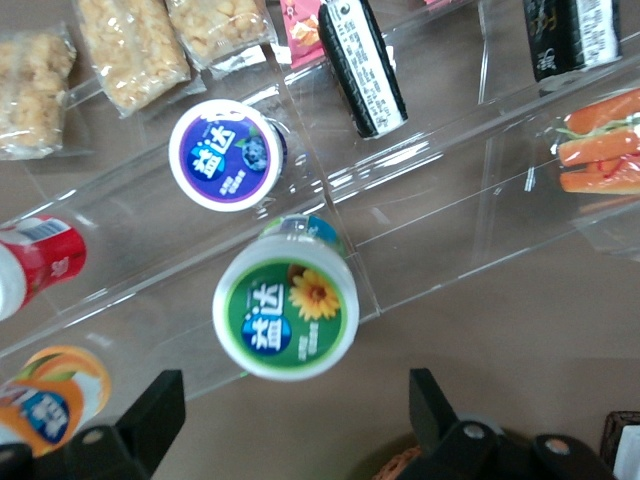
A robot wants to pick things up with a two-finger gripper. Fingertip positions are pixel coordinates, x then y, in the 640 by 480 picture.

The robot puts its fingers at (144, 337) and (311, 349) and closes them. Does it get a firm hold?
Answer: No

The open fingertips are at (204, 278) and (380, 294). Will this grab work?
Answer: Yes

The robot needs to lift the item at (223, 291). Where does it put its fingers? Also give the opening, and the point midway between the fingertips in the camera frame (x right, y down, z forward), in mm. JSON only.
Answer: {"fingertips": [[205, 268], [377, 306]], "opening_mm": 78, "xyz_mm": [-14, 21, 171]}

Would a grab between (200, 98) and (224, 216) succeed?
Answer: No

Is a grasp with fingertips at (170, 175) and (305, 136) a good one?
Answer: Yes

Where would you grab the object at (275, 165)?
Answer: [[165, 173], [310, 136]]

